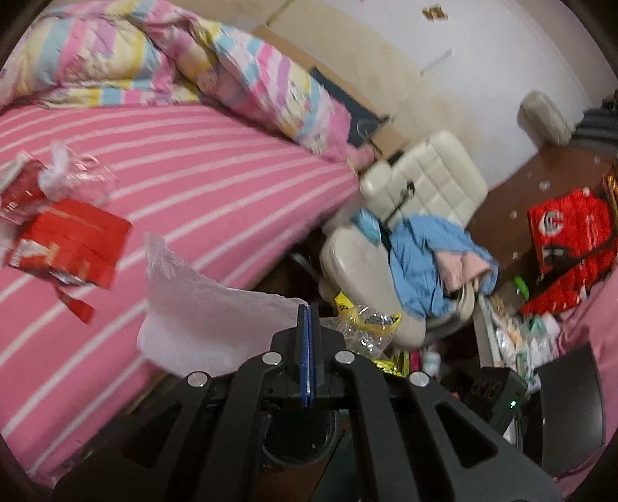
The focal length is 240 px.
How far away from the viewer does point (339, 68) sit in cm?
130.8

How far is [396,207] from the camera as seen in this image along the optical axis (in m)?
1.014

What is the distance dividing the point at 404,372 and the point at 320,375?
0.976 metres

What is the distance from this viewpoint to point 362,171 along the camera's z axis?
135.2 centimetres

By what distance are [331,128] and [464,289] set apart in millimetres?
916

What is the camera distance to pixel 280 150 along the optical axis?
798 mm

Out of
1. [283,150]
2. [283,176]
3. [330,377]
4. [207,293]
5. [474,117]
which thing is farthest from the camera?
[474,117]

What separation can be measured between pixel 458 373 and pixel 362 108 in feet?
5.042

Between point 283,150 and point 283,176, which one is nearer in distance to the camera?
point 283,176

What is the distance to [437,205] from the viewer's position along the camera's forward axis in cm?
104.6

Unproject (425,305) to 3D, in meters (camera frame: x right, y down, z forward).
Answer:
(0.466, 0.211, 0.835)

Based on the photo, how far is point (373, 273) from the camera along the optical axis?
77.8cm

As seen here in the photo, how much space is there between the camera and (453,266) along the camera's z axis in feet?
2.679

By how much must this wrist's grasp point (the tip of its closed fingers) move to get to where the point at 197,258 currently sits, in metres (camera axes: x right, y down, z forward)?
(-0.186, -0.023, 0.244)

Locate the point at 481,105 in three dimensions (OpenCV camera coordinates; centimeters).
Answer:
(118.4, -99.5, 105.0)

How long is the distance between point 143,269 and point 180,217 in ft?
0.406

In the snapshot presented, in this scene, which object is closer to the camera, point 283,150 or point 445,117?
point 283,150

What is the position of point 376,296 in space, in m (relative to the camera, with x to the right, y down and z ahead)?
(0.215, 0.140, 0.709)

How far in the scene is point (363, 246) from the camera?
2.691 ft

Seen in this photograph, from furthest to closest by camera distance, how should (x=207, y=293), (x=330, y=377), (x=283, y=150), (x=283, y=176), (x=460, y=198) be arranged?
(x=460, y=198) → (x=283, y=150) → (x=283, y=176) → (x=207, y=293) → (x=330, y=377)

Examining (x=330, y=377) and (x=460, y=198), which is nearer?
(x=330, y=377)

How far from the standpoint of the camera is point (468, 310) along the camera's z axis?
737mm

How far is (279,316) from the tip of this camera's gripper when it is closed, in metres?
0.038

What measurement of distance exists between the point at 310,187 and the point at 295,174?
66 millimetres

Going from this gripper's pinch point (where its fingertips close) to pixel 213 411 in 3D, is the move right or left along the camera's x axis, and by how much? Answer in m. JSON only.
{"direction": "left", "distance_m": 0.031}

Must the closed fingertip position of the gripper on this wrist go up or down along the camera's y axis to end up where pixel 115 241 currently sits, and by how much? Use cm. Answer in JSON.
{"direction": "up", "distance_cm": 4.9}

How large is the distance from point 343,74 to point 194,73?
1.229 m
